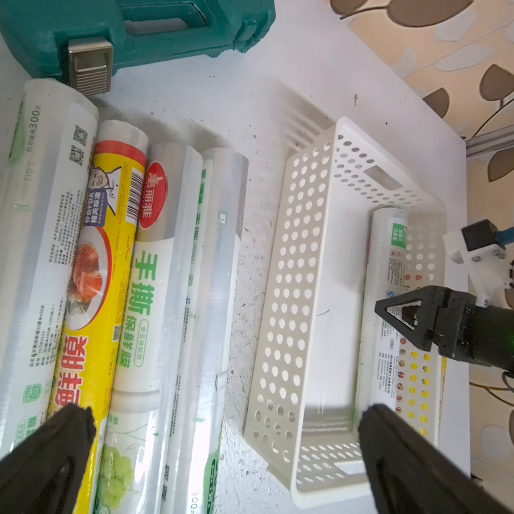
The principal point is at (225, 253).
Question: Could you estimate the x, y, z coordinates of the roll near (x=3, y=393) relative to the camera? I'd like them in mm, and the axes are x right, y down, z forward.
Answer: [-127, 73, 163]

